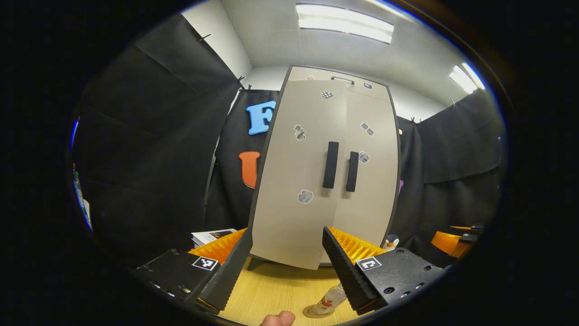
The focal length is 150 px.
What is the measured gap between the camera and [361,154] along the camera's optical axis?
0.445 m

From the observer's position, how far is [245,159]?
0.995m

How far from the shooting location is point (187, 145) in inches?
27.68

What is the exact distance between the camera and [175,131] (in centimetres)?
58.9

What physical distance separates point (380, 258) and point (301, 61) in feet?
8.299

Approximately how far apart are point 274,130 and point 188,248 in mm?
1063

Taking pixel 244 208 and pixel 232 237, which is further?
pixel 244 208

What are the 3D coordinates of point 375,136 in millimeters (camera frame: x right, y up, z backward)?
(316, 119, -453)

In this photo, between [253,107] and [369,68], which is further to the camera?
[369,68]

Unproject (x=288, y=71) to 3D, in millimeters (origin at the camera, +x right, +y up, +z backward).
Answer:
(0, 506, -556)

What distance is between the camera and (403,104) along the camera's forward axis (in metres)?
1.381

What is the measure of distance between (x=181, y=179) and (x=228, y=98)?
0.798 metres

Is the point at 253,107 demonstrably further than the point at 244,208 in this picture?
Yes

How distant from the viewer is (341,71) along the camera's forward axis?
0.542 meters

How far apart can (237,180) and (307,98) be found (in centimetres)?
75.7

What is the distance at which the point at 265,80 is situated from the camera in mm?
1769

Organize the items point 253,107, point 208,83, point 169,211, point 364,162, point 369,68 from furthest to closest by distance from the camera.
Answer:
point 369,68
point 253,107
point 208,83
point 169,211
point 364,162

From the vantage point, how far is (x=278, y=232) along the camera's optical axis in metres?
0.401

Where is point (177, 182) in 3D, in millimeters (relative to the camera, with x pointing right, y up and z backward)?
(-640, -114, -651)

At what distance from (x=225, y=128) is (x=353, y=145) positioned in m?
0.962

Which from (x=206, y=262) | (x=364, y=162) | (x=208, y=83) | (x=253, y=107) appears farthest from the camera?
(x=253, y=107)

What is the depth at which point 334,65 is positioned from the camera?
5.471 ft

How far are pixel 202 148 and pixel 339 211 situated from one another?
895 millimetres
